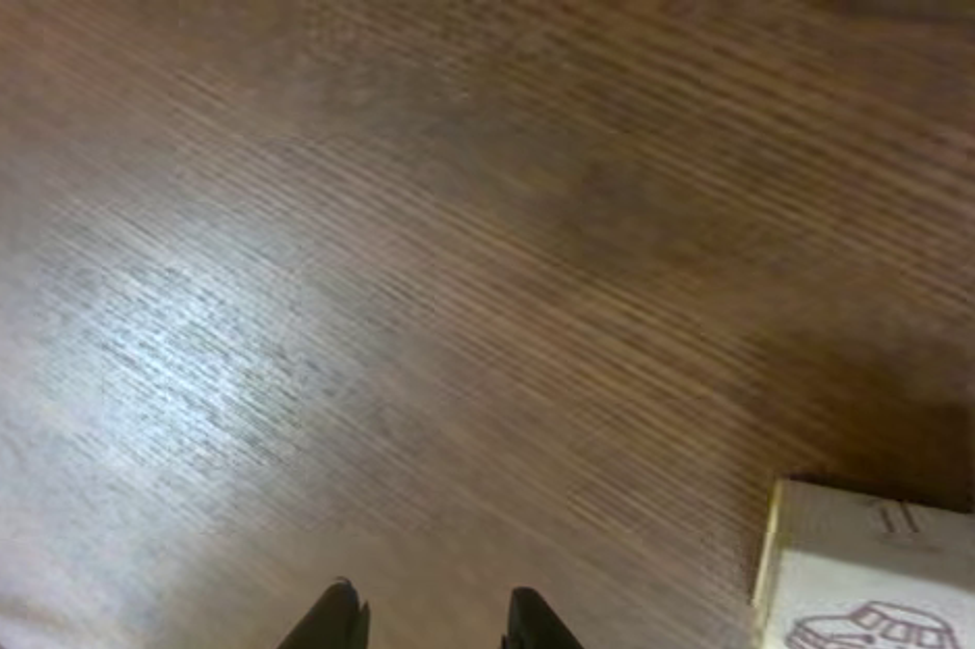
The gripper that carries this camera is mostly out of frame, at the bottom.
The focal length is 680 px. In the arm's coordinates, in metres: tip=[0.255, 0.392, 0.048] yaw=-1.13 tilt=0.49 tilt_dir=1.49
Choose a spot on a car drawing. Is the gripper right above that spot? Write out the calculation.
Car drawing: at (888, 645)
Spot straight below the gripper: (540, 489)
Offset right in the image: about 0.061 m
Offset up in the image: about -0.005 m
Image right, in the arm's axes = (cos(yaw), sin(yaw)) = (cos(-1.13), sin(-1.13)) = (0.427, -0.904)
Image up, in the arm's axes = (-sin(yaw), cos(yaw)) = (0.904, 0.427)
Move = offset right * image right + offset up * image up = 0.061 * (0.427, -0.904) + (-0.005) * (0.904, 0.427) = (0.022, -0.057) m
New position = tip + move = (0.255, 0.392) + (0.022, -0.057) = (0.277, 0.335) m
Distance to move = sqrt(0.022^2 + (-0.057)^2) = 0.061 m
Lined up (within 0.02 m)? 0.061 >= 0.02, so no
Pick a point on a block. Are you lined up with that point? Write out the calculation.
Block: at (894, 593)
Spot straight below the gripper: (540, 489)
Offset right in the image: about 0.061 m
Offset up in the image: about 0.002 m
Image right, in the arm's axes = (cos(yaw), sin(yaw)) = (cos(-1.13), sin(-1.13)) = (0.427, -0.904)
Image up, in the arm's axes = (-sin(yaw), cos(yaw)) = (0.904, 0.427)
Move = offset right * image right + offset up * image up = 0.061 * (0.427, -0.904) + 0.002 * (0.904, 0.427) = (0.028, -0.054) m
New position = tip + move = (0.255, 0.392) + (0.028, -0.054) = (0.283, 0.338) m
Distance to move = sqrt(0.028^2 + (-0.054)^2) = 0.061 m
Lined up (within 0.02 m)? 0.061 >= 0.02, so no
